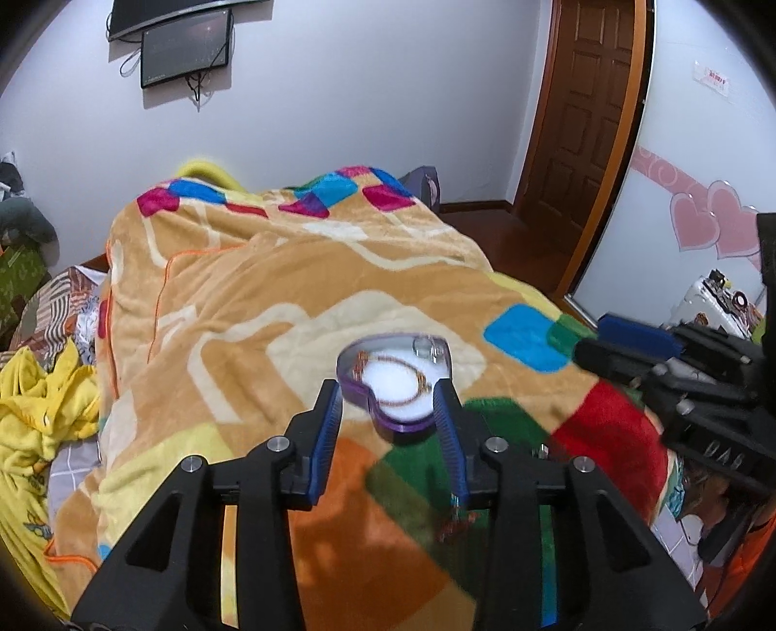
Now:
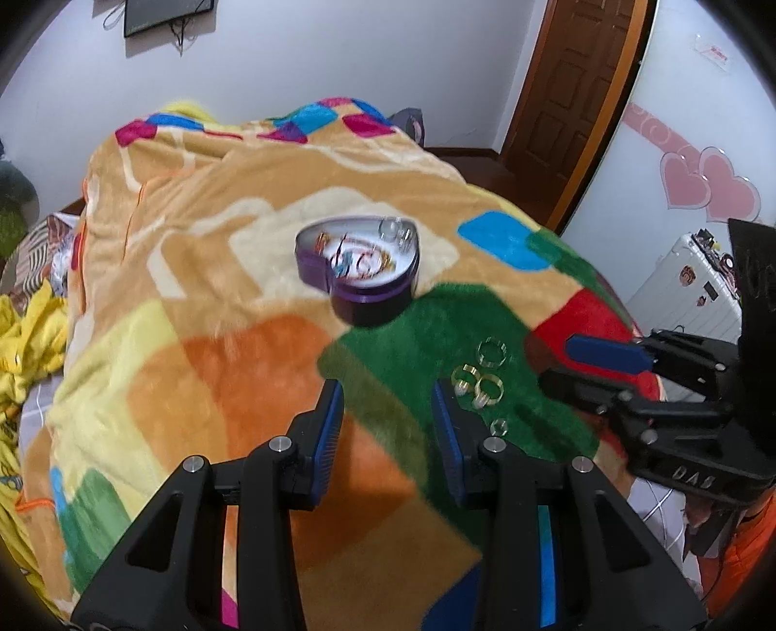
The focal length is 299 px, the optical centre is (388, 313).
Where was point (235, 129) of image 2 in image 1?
[257, 200]
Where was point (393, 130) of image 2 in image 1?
[413, 201]
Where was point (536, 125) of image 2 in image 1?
[547, 173]
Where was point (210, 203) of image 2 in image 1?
[244, 304]
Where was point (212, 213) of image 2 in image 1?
[248, 317]
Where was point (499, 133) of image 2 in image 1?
[511, 183]
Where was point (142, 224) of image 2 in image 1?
[172, 307]
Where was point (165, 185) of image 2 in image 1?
[192, 265]
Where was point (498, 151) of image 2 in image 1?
[511, 202]
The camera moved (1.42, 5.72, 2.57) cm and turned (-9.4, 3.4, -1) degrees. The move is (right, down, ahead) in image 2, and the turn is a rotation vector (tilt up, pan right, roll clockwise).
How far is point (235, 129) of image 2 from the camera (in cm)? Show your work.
In image 1: (257, 200)
Lens distortion: too large to triangulate
Depth: about 57.0 cm
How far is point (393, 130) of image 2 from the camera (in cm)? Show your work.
In image 1: (413, 201)
Lens distortion: too large to triangulate
Depth: about 64.5 cm
